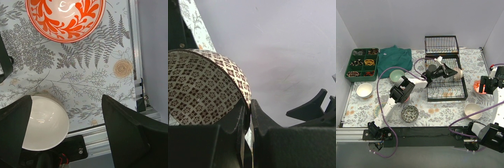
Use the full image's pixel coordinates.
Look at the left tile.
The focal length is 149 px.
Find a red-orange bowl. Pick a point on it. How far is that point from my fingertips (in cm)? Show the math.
Where the fingertips would meet: at (66, 98), depth ≈ 14.9 cm
Red-orange bowl: at (65, 7), depth ≈ 25.2 cm
Forward = object depth − fingertip depth = 25.2 − 14.9 = 10.3 cm
Right of the fingertips ≈ -0.3 cm
Down from the fingertips ≈ -14.1 cm
Straight-line distance = √(forward² + right² + down²) = √(10.3² + (-0.3)² + (-14.1)²) = 17.5 cm
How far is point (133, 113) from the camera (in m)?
0.095
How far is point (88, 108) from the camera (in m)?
0.336
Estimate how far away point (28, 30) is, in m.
0.273
